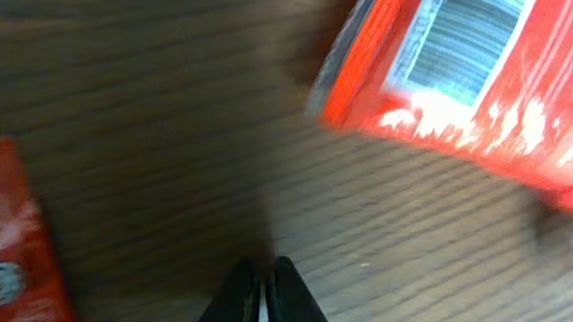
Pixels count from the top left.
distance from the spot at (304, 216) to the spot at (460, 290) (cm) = 5.6
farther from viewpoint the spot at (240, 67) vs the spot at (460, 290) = spot at (460, 290)
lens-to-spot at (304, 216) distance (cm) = 10.1
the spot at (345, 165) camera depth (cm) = 10.4
